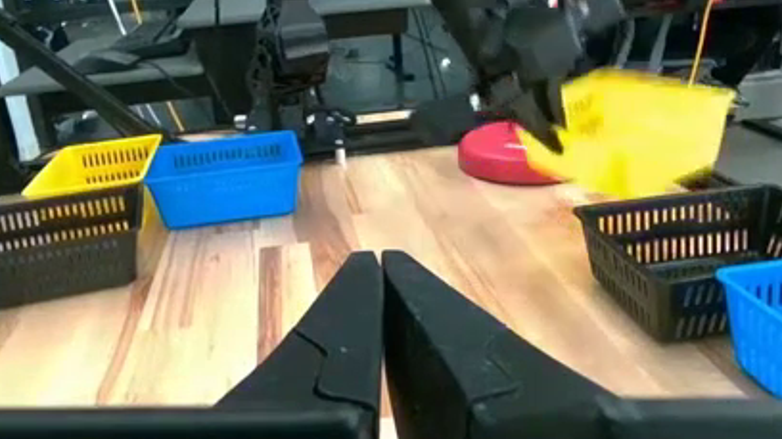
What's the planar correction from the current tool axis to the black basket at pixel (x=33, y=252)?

left 23.1 centimetres, down 16.7 centimetres

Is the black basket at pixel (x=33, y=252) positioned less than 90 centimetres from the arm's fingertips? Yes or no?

yes

